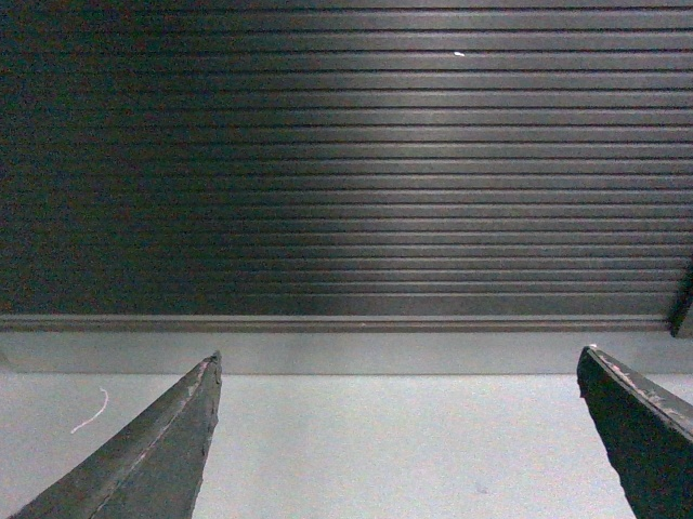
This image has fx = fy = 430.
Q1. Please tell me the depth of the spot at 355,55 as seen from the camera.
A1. About 55.4 cm

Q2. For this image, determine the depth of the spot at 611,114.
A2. About 58.3 cm

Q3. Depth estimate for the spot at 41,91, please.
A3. About 57.7 cm

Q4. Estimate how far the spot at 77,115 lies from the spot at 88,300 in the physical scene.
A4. About 31.6 cm

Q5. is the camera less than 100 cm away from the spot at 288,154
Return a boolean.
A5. True

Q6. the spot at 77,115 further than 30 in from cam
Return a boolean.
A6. False

